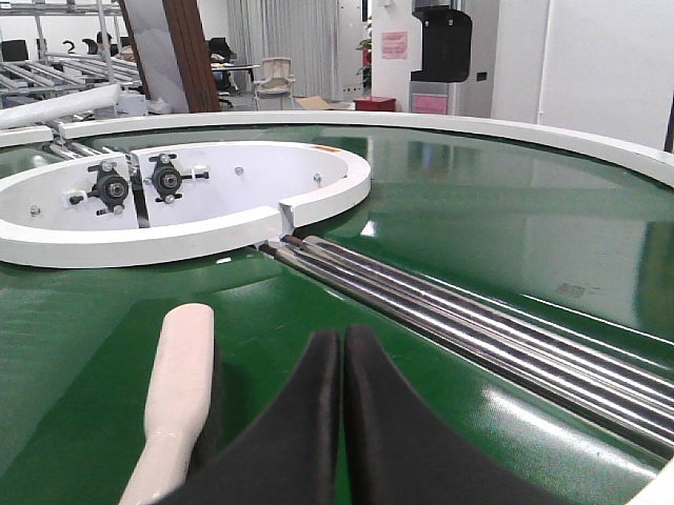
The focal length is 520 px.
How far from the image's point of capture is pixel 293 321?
0.49 metres

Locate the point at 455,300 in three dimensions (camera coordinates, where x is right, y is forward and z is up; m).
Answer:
(0.120, 0.527, -0.067)

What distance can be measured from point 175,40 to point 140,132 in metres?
0.56

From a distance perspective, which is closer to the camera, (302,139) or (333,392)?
(333,392)

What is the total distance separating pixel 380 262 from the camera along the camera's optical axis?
2.048 ft

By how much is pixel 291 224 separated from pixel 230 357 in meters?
0.29

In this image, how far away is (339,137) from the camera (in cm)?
145.2

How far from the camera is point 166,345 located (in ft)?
1.17

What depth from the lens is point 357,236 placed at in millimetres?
707

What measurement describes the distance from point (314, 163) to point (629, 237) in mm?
605

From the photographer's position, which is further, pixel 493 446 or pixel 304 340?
pixel 304 340

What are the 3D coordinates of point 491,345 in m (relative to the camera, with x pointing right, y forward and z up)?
(0.133, 0.449, -0.096)

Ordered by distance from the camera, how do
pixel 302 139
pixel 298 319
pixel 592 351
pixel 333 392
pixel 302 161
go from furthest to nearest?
pixel 302 139 > pixel 302 161 > pixel 298 319 > pixel 592 351 > pixel 333 392

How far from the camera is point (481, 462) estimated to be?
0.07 metres

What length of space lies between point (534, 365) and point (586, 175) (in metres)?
0.66

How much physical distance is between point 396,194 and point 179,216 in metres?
0.52

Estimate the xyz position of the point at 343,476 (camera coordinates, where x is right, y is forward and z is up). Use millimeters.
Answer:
(4, 315, -146)

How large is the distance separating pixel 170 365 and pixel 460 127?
4.116 ft

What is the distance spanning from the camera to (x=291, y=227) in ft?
2.31

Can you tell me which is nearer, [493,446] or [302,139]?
[493,446]

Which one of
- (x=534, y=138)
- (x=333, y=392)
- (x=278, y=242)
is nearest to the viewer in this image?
(x=333, y=392)

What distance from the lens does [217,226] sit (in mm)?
637

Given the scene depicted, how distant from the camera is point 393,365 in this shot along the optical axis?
0.10 meters
